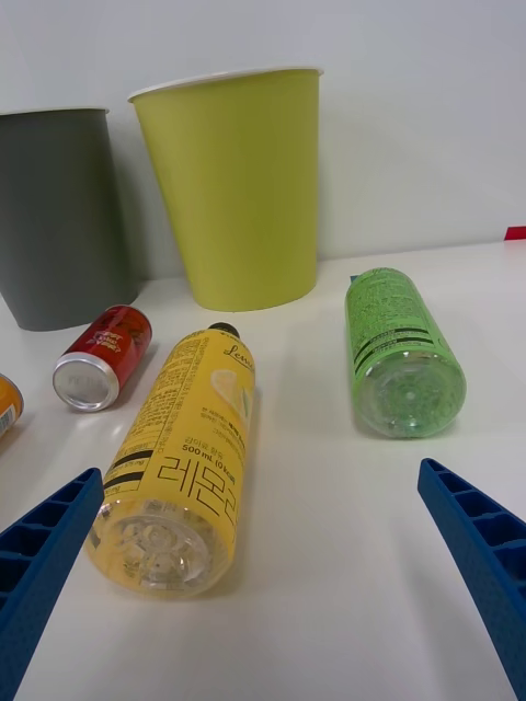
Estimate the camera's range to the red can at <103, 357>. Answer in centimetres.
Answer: Approx. 32.9 centimetres
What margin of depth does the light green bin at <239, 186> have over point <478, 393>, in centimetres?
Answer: Approx. 12.7 centimetres
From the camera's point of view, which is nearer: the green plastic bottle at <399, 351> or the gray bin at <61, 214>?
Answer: The green plastic bottle
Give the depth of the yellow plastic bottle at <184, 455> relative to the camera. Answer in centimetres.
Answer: Approx. 18.4 centimetres
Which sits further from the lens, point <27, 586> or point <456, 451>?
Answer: Point <456, 451>
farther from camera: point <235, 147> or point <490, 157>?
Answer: Point <490, 157>
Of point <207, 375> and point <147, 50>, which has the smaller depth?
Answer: Point <207, 375>
